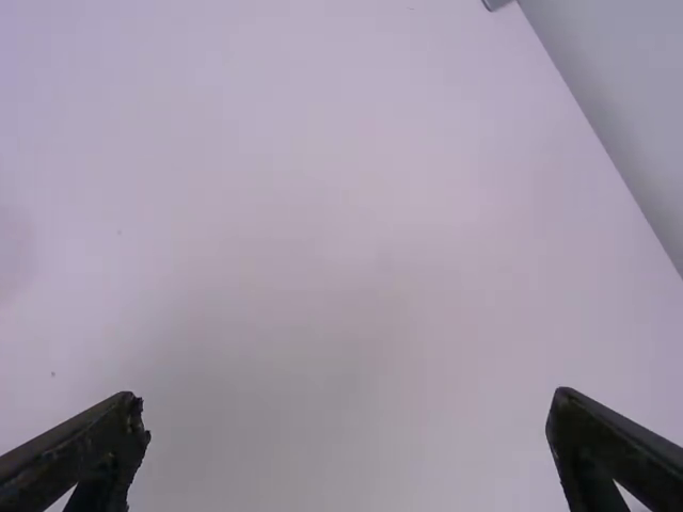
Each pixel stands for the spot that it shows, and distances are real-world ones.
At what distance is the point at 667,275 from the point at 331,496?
299 mm

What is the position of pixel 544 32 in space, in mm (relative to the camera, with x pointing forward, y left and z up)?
(318, -155, 176)

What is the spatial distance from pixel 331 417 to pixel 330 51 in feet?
0.653

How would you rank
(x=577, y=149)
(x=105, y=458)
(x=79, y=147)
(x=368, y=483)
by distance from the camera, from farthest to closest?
(x=577, y=149), (x=368, y=483), (x=79, y=147), (x=105, y=458)

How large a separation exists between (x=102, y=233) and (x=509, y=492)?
0.837 ft

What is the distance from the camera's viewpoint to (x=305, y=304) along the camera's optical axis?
8.32 inches

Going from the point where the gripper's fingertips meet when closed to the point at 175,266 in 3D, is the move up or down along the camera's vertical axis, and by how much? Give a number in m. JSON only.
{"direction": "up", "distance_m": 0.032}

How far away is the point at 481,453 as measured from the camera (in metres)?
0.236

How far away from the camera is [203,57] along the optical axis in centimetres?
20.9

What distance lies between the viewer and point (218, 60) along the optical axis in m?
0.212

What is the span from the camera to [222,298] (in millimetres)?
197

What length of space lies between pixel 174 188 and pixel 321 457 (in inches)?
5.79

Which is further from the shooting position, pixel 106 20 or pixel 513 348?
pixel 513 348

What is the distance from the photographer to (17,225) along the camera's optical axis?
0.171 m

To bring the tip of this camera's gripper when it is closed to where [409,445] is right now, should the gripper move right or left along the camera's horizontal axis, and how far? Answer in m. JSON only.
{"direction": "right", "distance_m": 0.034}

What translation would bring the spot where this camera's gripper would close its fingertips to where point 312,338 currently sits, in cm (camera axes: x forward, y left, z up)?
(11.5, 1.6, -0.4)

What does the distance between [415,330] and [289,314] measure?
7.2 cm

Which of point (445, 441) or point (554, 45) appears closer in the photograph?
point (445, 441)

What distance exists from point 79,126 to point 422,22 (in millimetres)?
207

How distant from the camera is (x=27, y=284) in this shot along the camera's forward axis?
169 mm

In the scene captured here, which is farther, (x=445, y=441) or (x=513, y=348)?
(x=513, y=348)

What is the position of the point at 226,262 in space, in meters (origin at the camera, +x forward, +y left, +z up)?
(0.200, 0.055, -0.001)

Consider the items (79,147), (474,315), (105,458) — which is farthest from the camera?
(474,315)

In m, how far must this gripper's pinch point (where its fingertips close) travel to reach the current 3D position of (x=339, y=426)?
0.124

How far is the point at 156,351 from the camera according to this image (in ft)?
0.602

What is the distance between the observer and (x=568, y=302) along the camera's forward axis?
0.276 m

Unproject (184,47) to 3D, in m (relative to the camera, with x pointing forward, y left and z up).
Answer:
(0.206, 0.079, 0.106)
